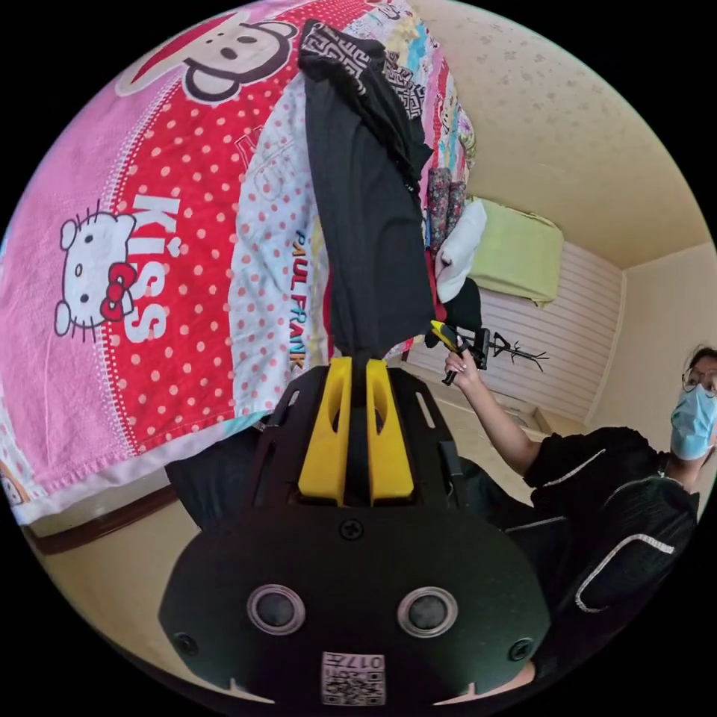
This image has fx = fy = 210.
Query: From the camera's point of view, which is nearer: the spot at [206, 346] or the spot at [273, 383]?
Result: spot at [206, 346]
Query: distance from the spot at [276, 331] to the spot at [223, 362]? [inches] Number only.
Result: 3.2
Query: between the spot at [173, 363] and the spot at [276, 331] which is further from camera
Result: spot at [276, 331]
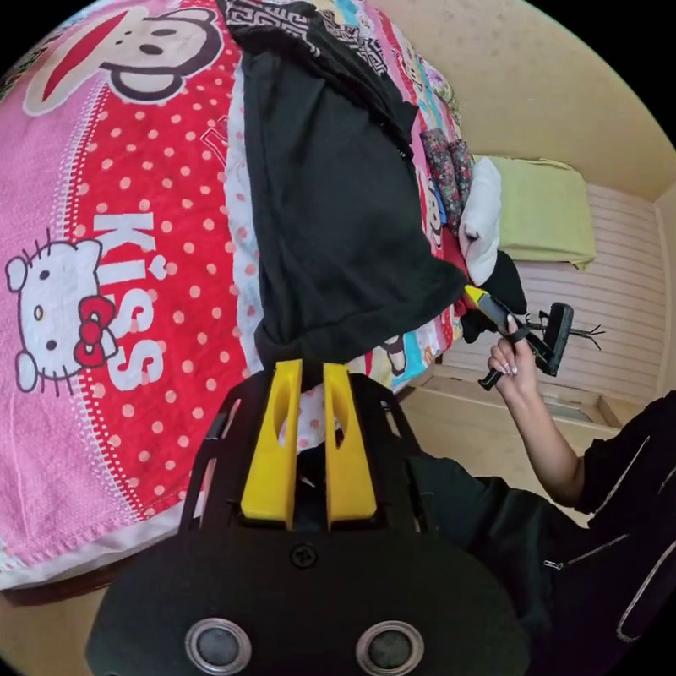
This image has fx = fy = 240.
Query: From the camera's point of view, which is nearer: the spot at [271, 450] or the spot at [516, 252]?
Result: spot at [271, 450]
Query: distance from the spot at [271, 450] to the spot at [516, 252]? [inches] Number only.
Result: 103.4
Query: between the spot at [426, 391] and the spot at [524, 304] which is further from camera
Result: spot at [426, 391]
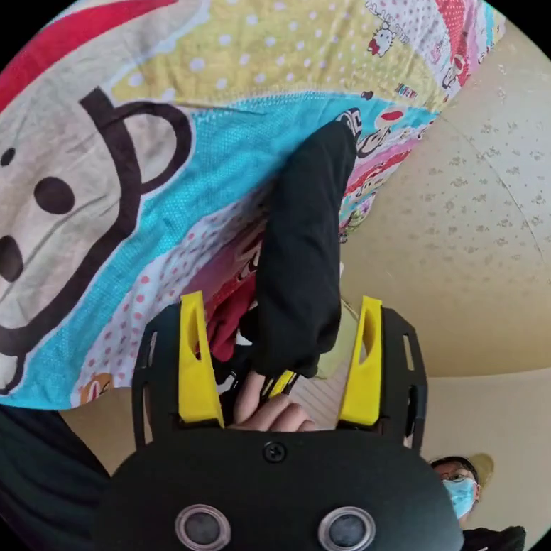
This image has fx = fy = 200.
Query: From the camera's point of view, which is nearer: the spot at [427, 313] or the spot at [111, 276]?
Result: spot at [111, 276]
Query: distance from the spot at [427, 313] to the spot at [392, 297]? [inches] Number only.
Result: 17.0
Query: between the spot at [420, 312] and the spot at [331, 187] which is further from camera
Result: spot at [420, 312]
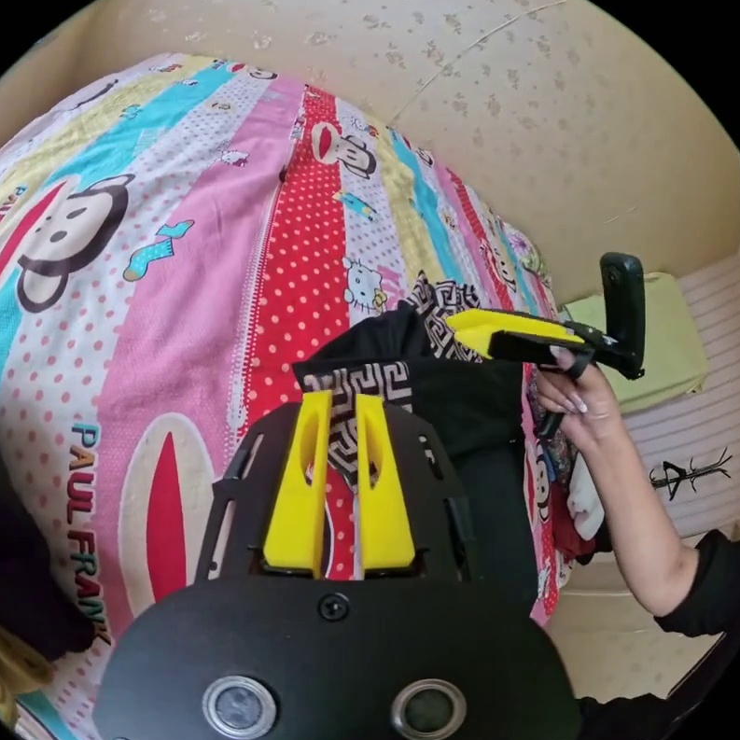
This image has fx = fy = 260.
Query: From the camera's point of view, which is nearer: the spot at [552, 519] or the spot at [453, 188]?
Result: spot at [552, 519]
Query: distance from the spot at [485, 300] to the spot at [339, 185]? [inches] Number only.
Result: 18.0
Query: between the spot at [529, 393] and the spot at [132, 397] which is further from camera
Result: spot at [529, 393]
